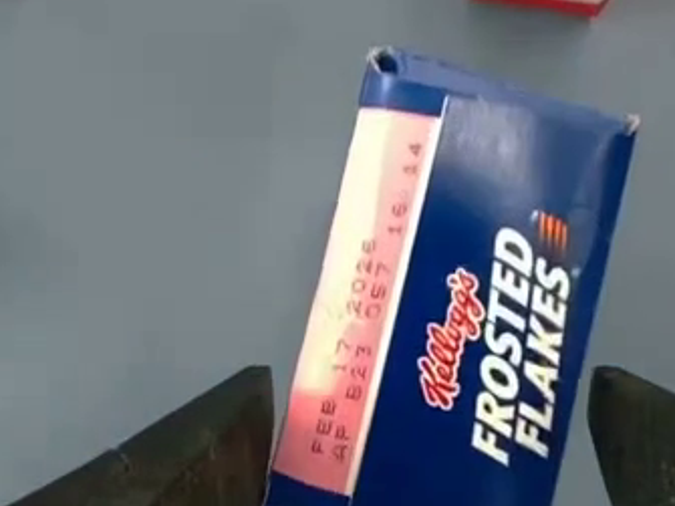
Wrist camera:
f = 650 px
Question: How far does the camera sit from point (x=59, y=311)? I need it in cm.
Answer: 22.7 cm

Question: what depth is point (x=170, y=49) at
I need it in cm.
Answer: 22.9 cm

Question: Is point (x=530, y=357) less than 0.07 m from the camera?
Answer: no

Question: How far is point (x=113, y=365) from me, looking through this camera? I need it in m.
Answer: 0.225 m

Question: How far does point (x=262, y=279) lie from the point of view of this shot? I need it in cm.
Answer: 22.2 cm

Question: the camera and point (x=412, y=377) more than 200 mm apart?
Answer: no

